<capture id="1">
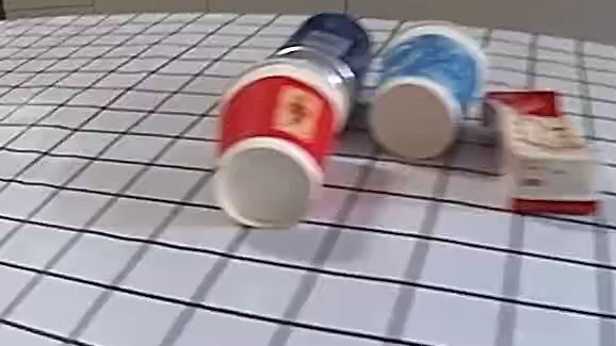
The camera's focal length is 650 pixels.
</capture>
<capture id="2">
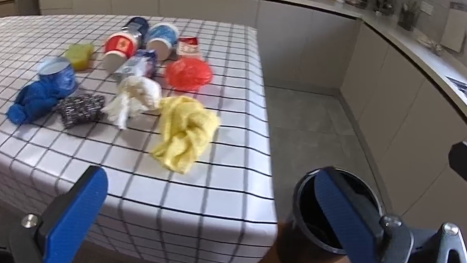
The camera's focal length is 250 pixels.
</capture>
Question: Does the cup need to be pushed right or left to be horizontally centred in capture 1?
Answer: left

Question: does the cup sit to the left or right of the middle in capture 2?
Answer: left

